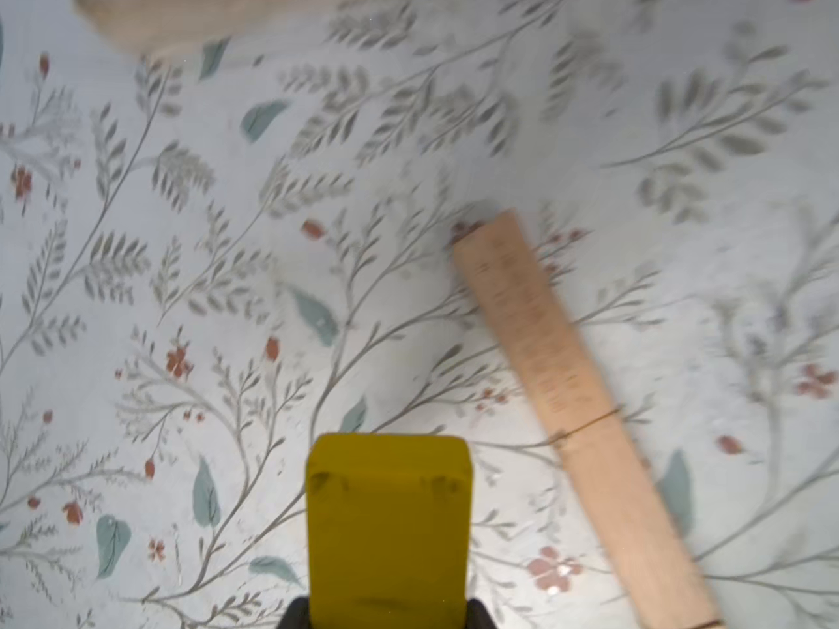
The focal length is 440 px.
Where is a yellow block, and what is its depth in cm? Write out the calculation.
Position in the image: (388, 487)
Endpoints: (309, 603), (465, 603)
Span in the image = 465 − 309 = 156 px
Real span ≈ 2.9 cm
Depth = focal length × real span / span in the image = 440 × 2.9 / 156 = 8.2 cm
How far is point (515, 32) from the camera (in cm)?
16.1
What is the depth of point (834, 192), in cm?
14.5
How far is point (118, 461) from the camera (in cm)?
21.5
